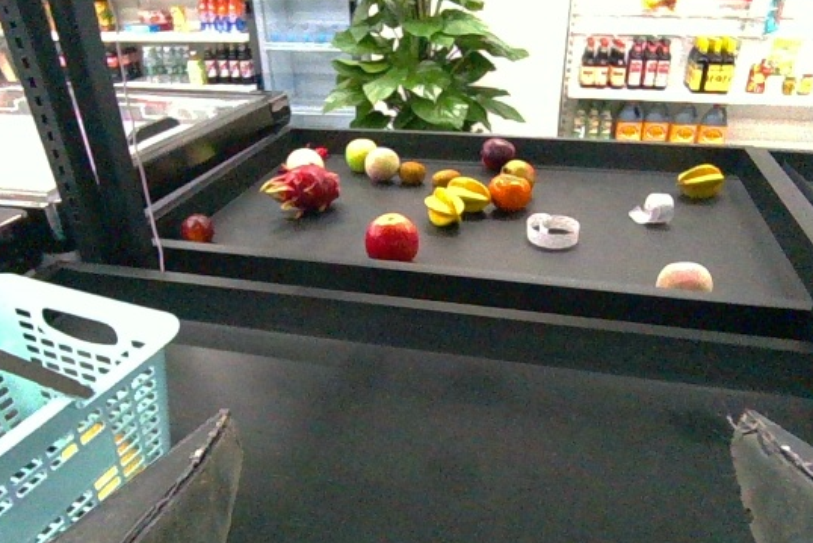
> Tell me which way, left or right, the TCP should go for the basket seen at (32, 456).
left
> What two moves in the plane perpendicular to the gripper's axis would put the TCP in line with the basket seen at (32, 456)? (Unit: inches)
left 11.2 in and down 9.5 in
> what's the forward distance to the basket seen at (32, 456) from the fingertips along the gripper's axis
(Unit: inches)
approx. 9.0 in
